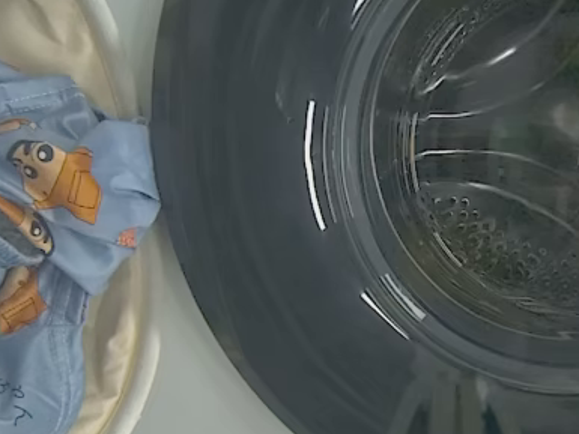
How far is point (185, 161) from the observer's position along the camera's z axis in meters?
0.479

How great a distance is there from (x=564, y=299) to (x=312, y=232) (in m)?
0.173

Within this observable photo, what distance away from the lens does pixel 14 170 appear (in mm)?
385

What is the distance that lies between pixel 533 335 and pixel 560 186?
10.2 cm

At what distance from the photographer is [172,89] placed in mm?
470

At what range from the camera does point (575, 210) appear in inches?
18.15

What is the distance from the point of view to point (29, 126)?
388 millimetres

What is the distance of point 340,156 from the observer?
492 millimetres

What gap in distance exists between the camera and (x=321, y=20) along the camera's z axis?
46.7 cm

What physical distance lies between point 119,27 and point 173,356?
0.228 m

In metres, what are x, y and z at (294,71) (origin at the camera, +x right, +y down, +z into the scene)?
(0.005, -0.087, 0.473)

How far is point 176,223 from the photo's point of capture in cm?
48.7

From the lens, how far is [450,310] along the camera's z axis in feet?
1.630

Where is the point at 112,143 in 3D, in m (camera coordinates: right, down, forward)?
(-0.091, -0.038, 0.438)

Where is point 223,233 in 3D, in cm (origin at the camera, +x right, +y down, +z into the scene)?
(-3.9, 1.2, 48.6)

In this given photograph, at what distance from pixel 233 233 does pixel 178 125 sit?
2.80 inches

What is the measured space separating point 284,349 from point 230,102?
15.8cm
